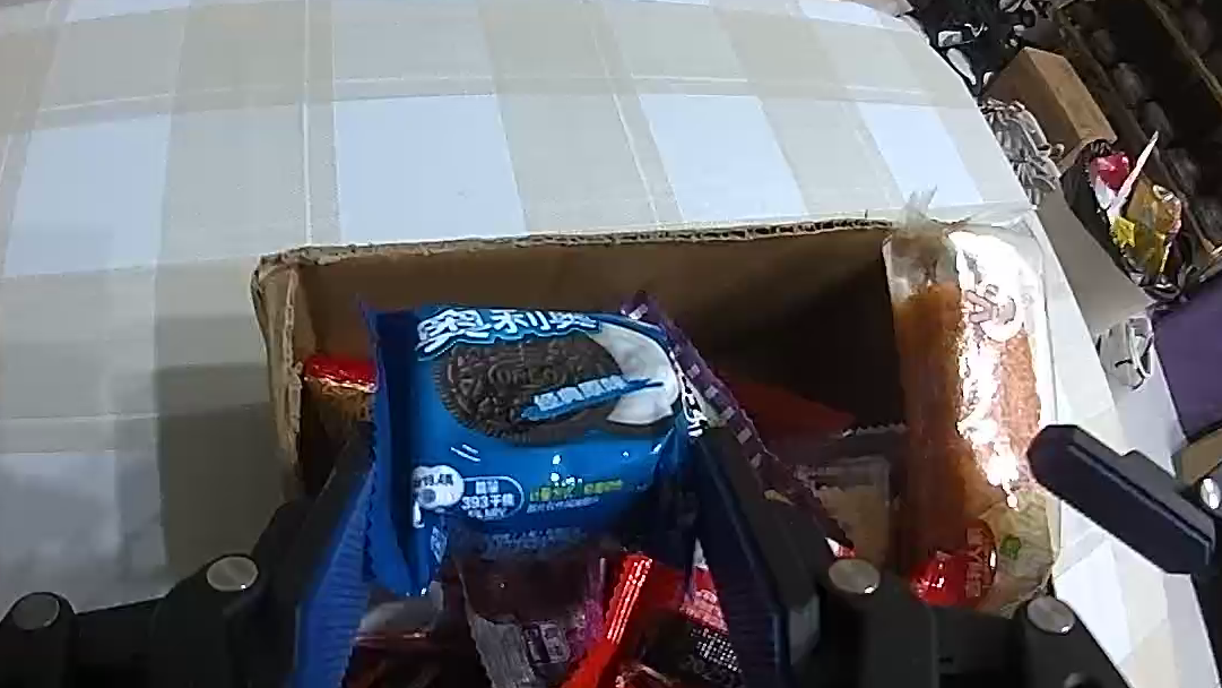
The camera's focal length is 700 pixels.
(1) Which is the more faraway one, the blue cookie pack or the cardboard box at (789, 303)? Use a full sentence.
Solution: Of the blue cookie pack and the cardboard box at (789, 303), the camera is farther from the cardboard box.
(2) Estimate how far the blue cookie pack at (525, 431) lies from the cardboard box at (789, 303) in the physical scene. No need to be exact. Use a full sentence.
Solution: The distance of the cardboard box at (789, 303) from the blue cookie pack at (525, 431) is about 142 millimetres.
(3) Not the length, the width: how wide is the blue cookie pack? No need to be exact. Use a full sentence.
Solution: The estimated width of the blue cookie pack is 49 millimetres.
